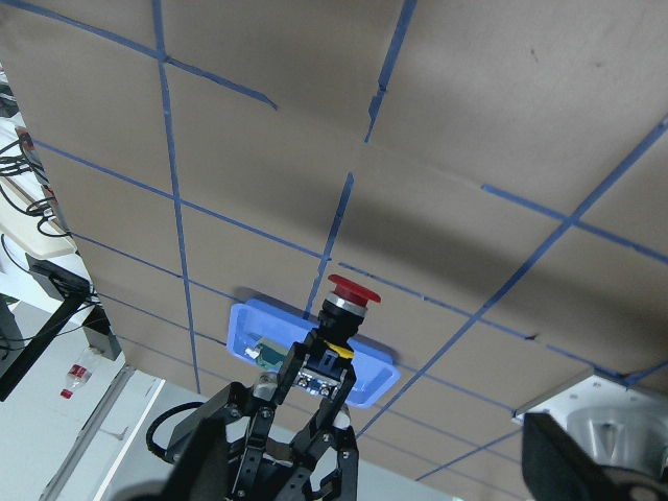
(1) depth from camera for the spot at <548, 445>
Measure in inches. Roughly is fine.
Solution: It's about 5 in away.
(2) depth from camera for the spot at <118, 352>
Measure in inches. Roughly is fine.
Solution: It's about 59 in away.
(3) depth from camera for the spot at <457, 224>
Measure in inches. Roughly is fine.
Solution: It's about 23 in away.
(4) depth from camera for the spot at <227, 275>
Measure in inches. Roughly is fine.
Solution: It's about 34 in away.
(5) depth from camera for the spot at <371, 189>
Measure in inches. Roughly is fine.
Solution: It's about 23 in away.
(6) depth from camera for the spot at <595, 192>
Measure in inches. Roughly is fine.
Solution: It's about 19 in away.
